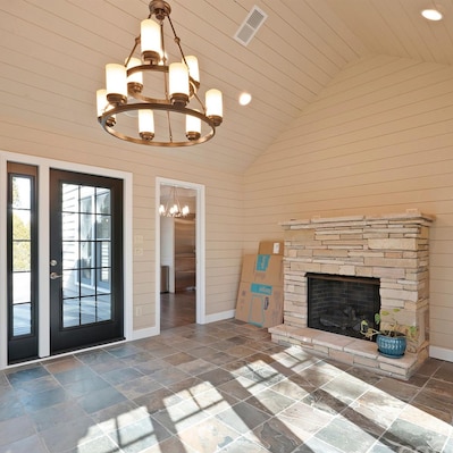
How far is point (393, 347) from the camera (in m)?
3.21
